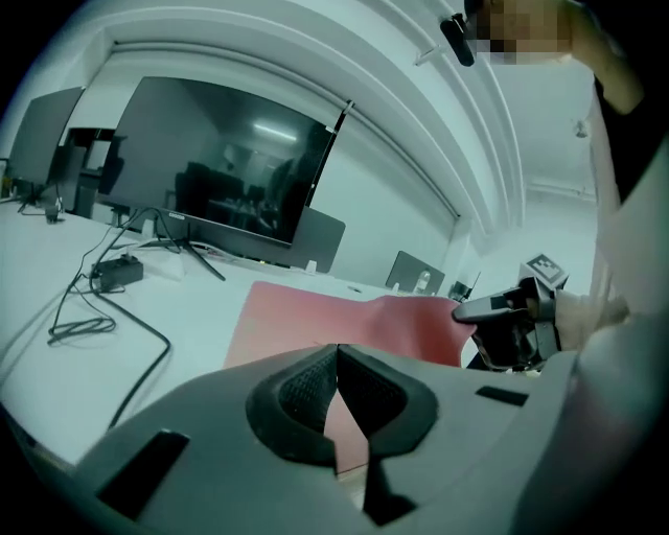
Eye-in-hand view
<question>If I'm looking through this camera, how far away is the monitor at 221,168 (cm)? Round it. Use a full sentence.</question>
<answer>Looking through the camera, the monitor at 221,168 is about 30 centimeters away.</answer>
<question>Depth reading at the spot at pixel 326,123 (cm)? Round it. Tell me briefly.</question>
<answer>The depth of the spot at pixel 326,123 is 75 centimeters.</answer>
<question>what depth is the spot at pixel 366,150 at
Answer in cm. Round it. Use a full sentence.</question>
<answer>The distance between the lens and the spot at pixel 366,150 is 91 centimeters.</answer>
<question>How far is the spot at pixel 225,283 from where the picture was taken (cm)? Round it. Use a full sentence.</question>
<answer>In camera coordinates, the spot at pixel 225,283 has a depth of 31 centimeters.</answer>
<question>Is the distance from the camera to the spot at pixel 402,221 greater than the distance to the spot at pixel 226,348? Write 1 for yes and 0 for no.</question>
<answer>1</answer>
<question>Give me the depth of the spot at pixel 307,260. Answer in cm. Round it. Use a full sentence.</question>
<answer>The scene depth at the spot at pixel 307,260 is 64 centimeters.</answer>
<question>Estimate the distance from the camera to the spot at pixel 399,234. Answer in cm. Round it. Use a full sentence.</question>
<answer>In this image, the depth of the spot at pixel 399,234 is roughly 126 centimeters.</answer>
